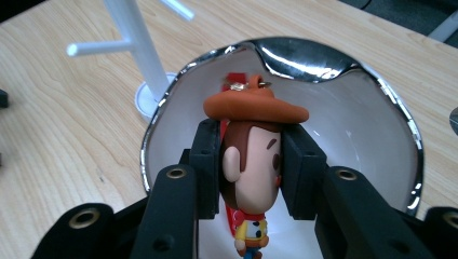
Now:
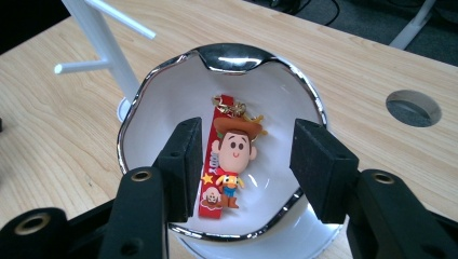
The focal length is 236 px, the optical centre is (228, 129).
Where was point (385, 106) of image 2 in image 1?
[448, 122]
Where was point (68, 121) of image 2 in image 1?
[80, 102]
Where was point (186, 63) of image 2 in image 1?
[233, 56]
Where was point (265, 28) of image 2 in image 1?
[307, 14]
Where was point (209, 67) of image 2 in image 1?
[269, 70]
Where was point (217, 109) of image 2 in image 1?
moved
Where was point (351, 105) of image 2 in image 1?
hidden
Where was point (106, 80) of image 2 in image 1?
[123, 59]
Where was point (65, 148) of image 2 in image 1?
[75, 133]
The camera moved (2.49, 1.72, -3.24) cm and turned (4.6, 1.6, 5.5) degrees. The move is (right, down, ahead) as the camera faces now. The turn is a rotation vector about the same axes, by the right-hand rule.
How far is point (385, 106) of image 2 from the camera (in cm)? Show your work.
Match in image 1: (448, 122)
Lens distortion: small
Corrected for the turn = (448, 122) rotated by (-4.6, -1.6, -5.5) degrees = (435, 121)
Shift in x = 435 - 385 = 50 px
Pixels from centre = 435 - 228 = 207 px
Depth = (focal length · move right - pixels from centre · move ahead) / shift = (236 · 2.49 - 207 · (-3.24)) / 50 = (587.64 - (-670.68)) / 50 = 1258.32 / 50 = 25.2 cm
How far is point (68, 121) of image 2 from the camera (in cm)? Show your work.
Match in image 1: (80, 102)
Lens distortion: small
Corrected for the turn = (80, 102) rotated by (-4.6, -1.6, -5.5) degrees = (70, 136)
Shift in y = 136 - 121 = 15 px
Pixels from centre = 136 - 129 = 7 px
Depth = (focal length · move down - pixels from centre · move ahead) / shift = (236 · 1.72 - 7 · (-3.24)) / 15 = (405.92 - (-22.68)) / 15 = 428.6 / 15 = 28.6 cm
